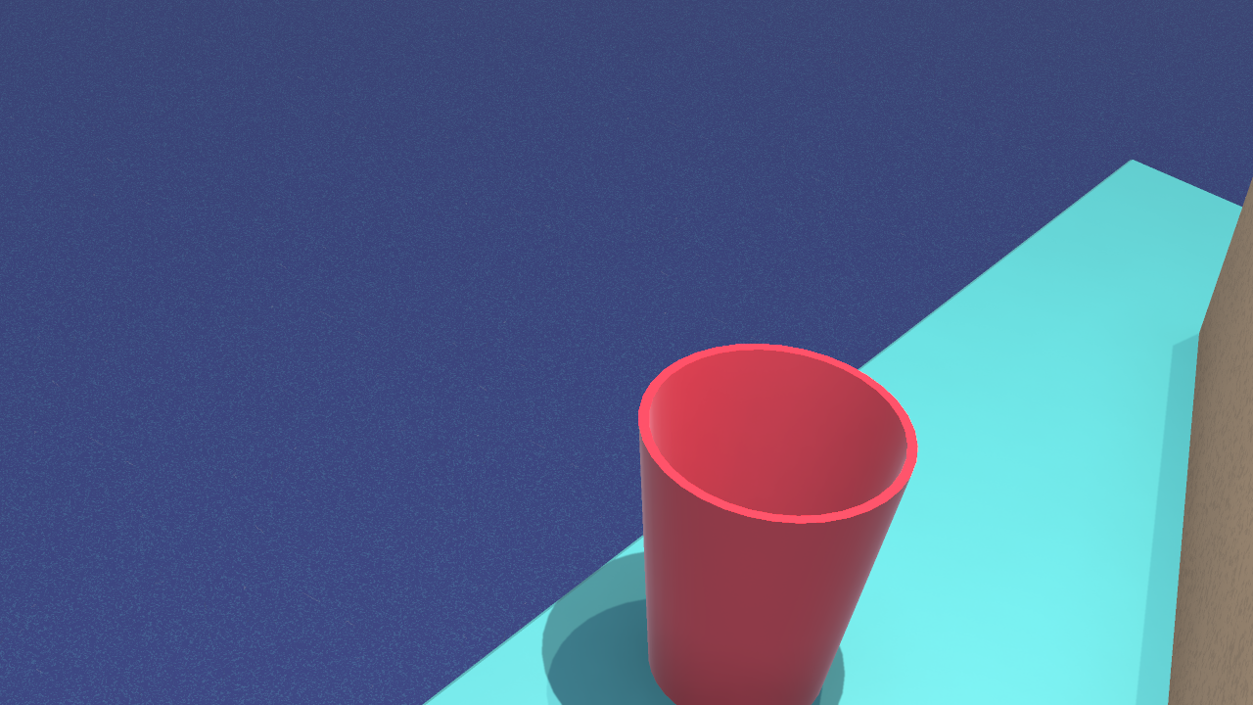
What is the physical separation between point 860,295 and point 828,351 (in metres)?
0.14

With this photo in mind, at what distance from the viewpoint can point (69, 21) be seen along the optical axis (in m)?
2.81

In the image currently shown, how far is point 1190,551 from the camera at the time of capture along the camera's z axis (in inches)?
24.45

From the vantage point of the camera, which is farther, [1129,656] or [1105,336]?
[1105,336]

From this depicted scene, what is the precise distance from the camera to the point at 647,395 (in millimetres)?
534

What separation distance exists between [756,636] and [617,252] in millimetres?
1920

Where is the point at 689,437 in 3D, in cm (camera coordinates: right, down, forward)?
(1.9, 2.6, 56.2)

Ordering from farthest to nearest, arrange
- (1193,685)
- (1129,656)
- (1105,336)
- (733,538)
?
(1105,336)
(1129,656)
(1193,685)
(733,538)

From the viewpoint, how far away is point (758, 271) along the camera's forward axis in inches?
95.68

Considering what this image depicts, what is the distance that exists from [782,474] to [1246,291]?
7.57 inches

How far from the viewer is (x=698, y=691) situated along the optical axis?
1.822 feet

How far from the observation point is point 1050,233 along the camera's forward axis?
807 millimetres

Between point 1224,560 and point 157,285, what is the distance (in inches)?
74.95

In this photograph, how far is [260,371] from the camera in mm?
2168

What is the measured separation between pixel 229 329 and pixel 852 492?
5.761ft

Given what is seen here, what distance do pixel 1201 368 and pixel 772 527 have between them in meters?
0.29

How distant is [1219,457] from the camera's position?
61.1cm

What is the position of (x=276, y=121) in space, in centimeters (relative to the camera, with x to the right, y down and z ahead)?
(-50.0, -33.0, 262.6)

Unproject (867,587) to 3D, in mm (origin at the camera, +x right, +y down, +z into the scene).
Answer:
(81, 79, 617)

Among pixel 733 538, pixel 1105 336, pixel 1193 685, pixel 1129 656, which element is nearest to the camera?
pixel 733 538

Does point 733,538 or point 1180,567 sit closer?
point 733,538

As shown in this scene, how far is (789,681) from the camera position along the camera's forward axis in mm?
549

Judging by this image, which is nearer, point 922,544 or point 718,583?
point 718,583
